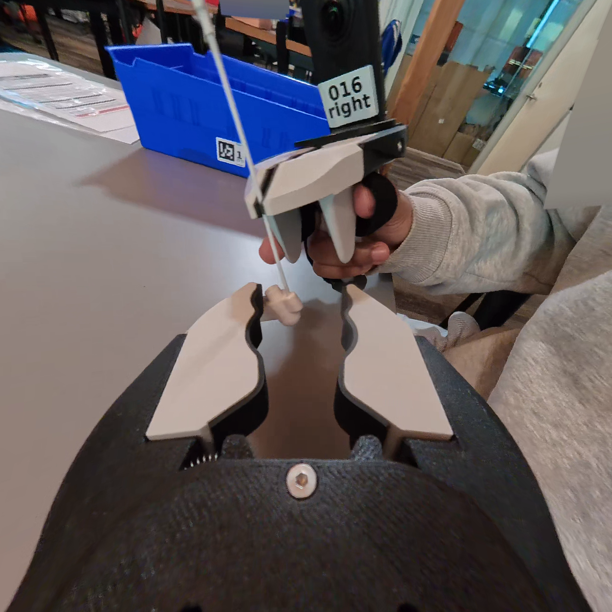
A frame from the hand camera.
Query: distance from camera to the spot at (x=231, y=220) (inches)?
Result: Roughly 12.0 inches.
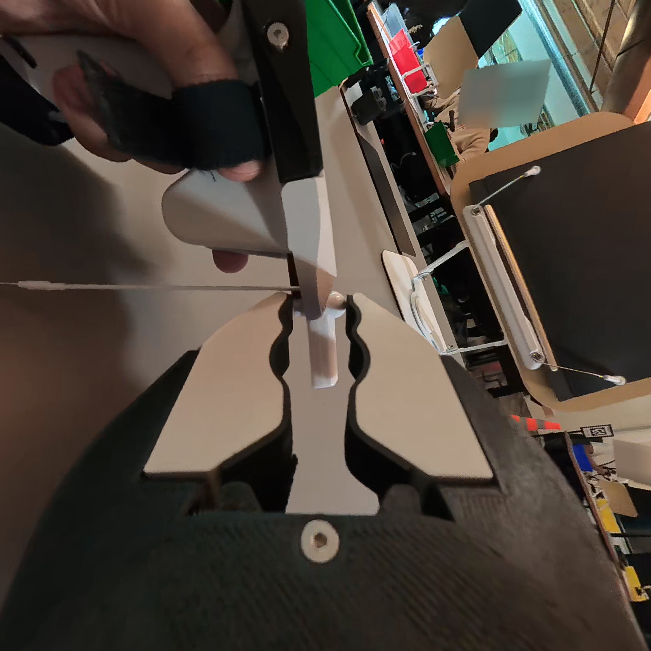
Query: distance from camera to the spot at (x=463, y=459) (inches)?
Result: Roughly 2.7 inches.
